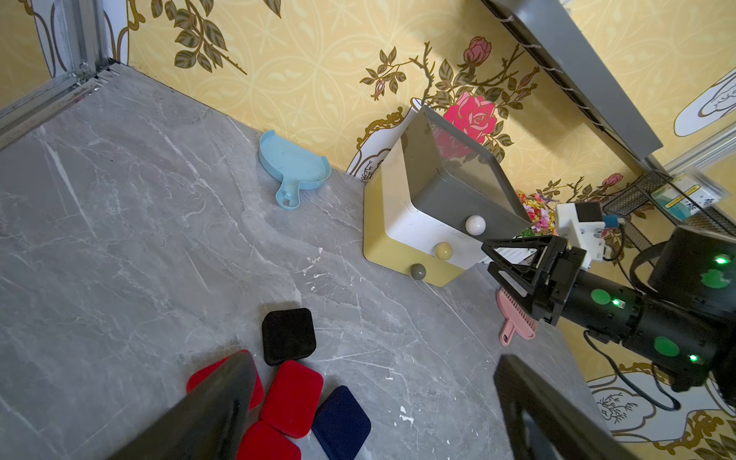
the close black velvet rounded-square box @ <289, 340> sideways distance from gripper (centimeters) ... 9.6 left
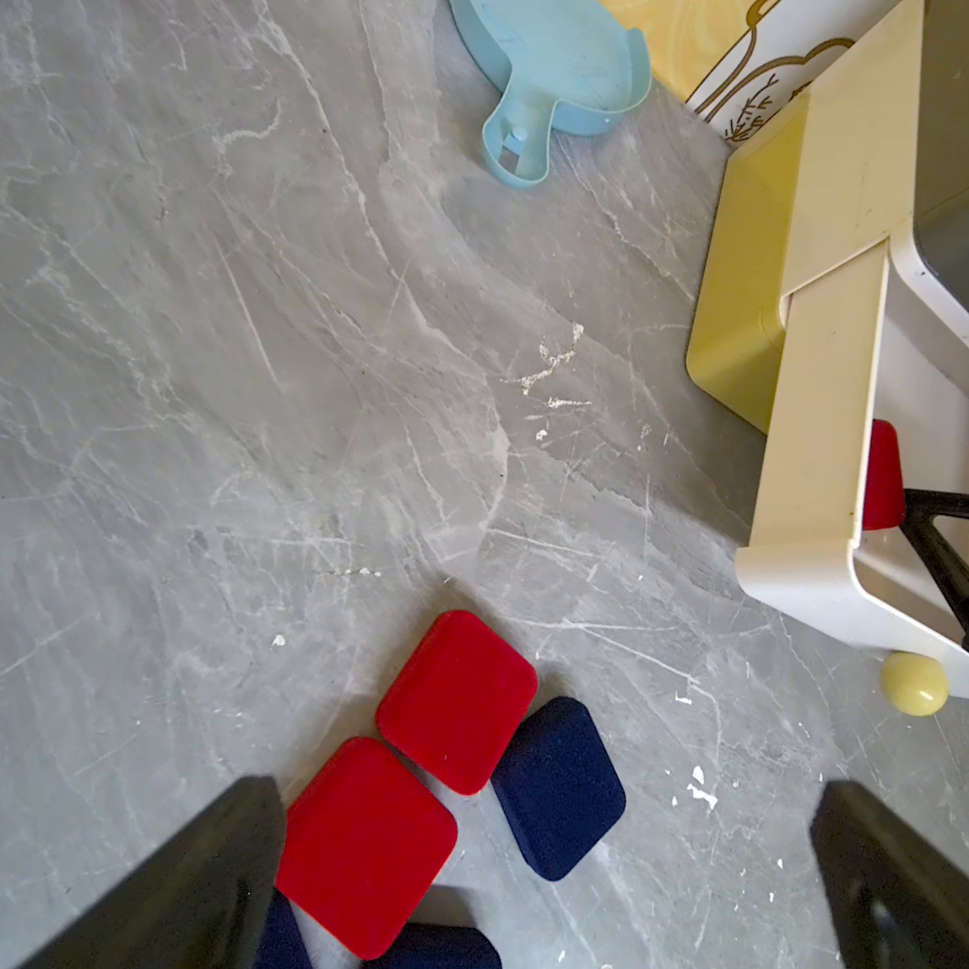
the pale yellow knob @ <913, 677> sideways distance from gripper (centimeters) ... 16.5 right
